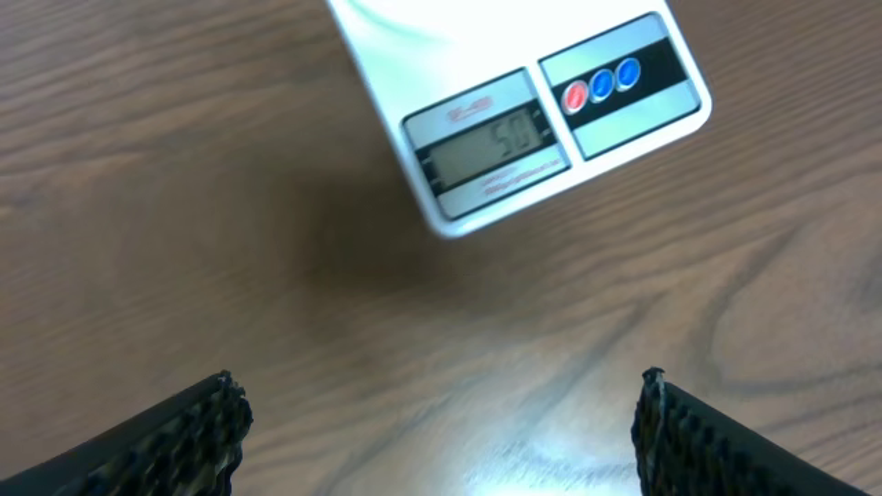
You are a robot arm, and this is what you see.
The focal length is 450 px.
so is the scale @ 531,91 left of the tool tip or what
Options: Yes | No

No

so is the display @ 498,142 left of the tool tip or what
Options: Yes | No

No

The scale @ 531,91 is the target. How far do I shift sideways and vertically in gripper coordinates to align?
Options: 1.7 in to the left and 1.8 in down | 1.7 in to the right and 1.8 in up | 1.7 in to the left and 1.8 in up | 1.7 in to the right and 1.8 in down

1.7 in to the right and 1.8 in up

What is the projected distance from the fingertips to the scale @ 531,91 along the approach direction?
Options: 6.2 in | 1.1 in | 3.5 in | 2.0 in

6.2 in

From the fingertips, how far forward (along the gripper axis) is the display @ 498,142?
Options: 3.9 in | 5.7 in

5.7 in

